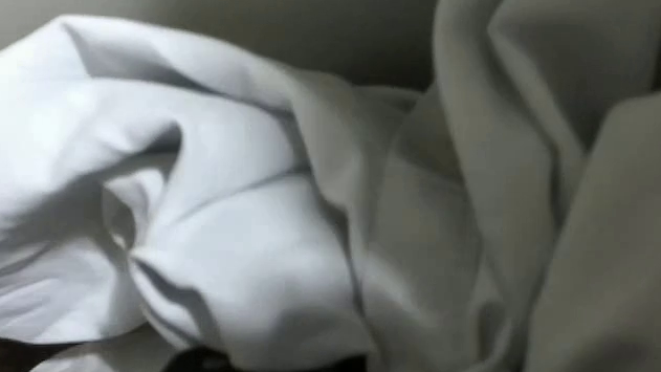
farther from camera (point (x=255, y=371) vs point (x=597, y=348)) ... Point (x=255, y=371)
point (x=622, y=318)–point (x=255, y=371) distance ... 57 millimetres
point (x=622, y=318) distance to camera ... 100 millimetres
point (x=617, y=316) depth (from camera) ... 101 millimetres
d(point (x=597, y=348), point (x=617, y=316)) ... 5 millimetres
